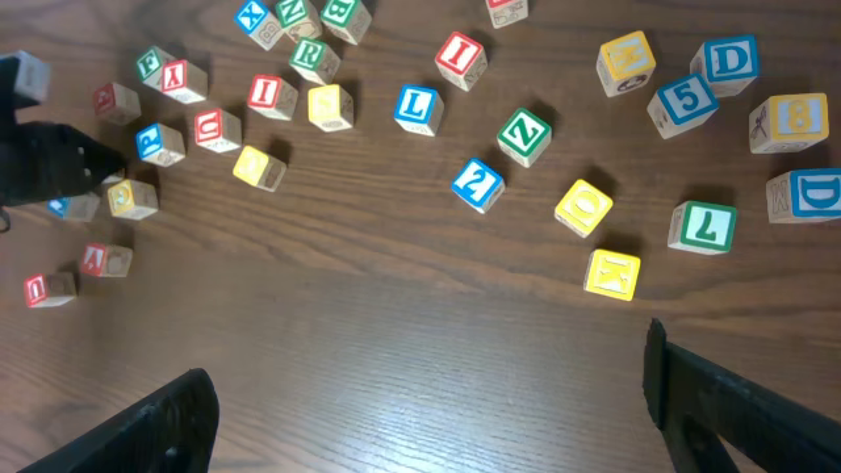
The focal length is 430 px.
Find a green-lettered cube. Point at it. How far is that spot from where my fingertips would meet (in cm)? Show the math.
Where the fingertips would meet: pixel (415, 390), depth: about 9.5 cm
Green-lettered cube: pixel (702, 229), depth: about 28.1 cm
Ahead = object depth - fingertip depth = 28.1 - 9.5 = 18.6 cm
Right of the fingertips: about 19.0 cm
Down from the fingertips: about -3.8 cm
Total distance = sqrt(ahead^2 + right^2 + down^2) = sqrt(18.6^2 + 19.0^2 + (-3.8)^2) = 26.9 cm
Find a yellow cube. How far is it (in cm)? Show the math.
Pixel: (611, 276)
Edge pixels: (607, 296), (617, 253)
Size in pixels = sqrt((617 - 607)^2 + (296 - 253)^2) = 44 px
Real size: about 3.1 cm
Depth = focal length * real size / size in pixels = 430 * 3.1 / 44 = 30.3 cm
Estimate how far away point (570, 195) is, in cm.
30.7
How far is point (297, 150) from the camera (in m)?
0.41
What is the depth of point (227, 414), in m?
0.40
